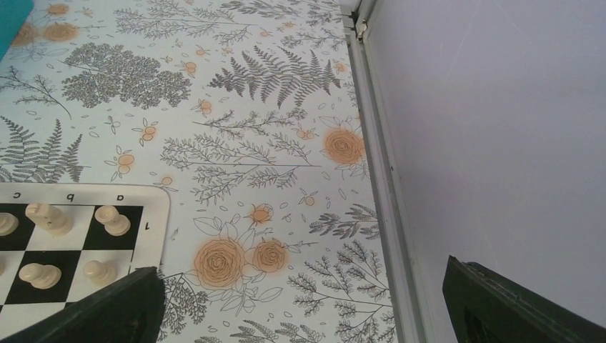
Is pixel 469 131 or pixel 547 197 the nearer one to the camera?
pixel 547 197

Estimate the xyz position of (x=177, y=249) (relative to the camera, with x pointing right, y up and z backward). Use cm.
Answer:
(-10.3, -6.1, -24.9)

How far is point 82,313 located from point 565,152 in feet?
0.791

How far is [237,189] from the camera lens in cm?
28.5

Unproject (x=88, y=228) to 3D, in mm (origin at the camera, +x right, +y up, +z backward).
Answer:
(-172, -43, -242)

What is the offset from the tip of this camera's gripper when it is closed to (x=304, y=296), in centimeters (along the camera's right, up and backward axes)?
(-0.2, -6.6, -15.6)

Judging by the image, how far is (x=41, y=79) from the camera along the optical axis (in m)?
0.299

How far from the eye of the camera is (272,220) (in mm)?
277

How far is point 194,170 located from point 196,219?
48 mm

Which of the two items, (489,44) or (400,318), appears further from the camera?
(400,318)

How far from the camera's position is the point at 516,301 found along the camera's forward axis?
6.7 cm

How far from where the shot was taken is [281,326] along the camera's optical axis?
0.238 metres

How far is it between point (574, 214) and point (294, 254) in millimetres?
195

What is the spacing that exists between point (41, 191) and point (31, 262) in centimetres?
5.9

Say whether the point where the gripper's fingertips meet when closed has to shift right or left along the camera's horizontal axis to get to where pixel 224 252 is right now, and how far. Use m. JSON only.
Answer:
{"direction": "left", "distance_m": 0.069}

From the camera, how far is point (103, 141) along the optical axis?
0.281 m

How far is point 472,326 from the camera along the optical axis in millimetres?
86

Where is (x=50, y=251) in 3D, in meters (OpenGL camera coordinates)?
(-0.192, -0.058, -0.229)

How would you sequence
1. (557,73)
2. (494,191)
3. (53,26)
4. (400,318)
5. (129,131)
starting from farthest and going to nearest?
(53,26), (129,131), (400,318), (494,191), (557,73)

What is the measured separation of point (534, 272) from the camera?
0.668 ft

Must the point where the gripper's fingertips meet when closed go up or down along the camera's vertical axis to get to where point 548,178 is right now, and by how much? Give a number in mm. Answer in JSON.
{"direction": "up", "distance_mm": 31}

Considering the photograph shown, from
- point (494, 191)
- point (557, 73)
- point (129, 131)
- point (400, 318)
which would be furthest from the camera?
point (129, 131)

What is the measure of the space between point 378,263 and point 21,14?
440mm

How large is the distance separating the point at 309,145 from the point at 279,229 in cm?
9.9

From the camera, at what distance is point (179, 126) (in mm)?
305

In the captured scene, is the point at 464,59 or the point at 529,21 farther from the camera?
the point at 464,59

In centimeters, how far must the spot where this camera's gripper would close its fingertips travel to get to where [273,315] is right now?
16.6
